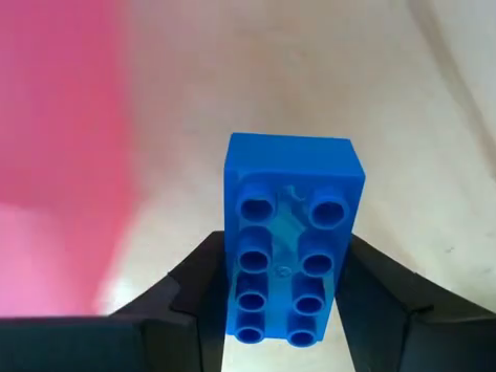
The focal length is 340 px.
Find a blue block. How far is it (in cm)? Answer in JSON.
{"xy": [295, 177], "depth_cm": 7.4}
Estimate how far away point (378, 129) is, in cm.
13.0
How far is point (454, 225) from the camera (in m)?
0.149
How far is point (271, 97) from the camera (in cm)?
12.8
